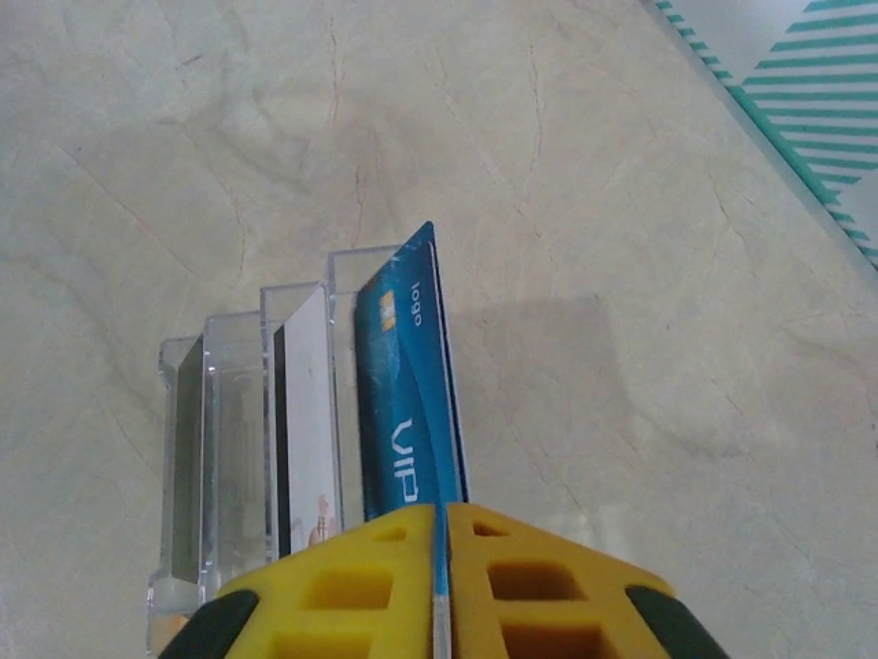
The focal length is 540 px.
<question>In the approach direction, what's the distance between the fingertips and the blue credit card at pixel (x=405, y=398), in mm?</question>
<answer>48 mm or so.</answer>
